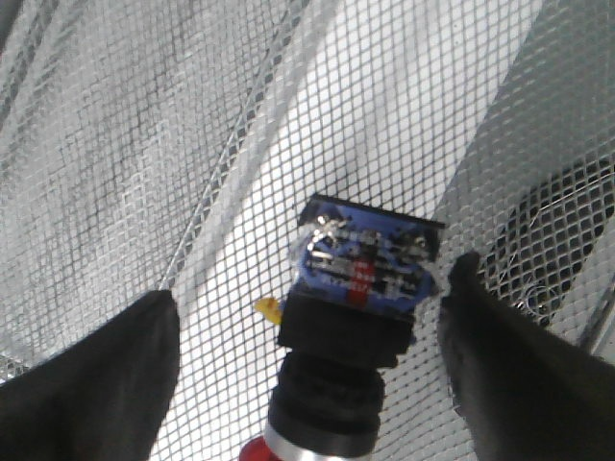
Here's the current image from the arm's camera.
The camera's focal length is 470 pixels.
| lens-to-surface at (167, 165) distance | 9.5 inches |
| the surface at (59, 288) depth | 10.0 inches |
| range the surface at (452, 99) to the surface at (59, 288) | 8.9 inches |
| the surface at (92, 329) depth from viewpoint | 9.8 inches |
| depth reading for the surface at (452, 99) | 8.9 inches |
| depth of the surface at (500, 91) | 8.8 inches |
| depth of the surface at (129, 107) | 9.4 inches |
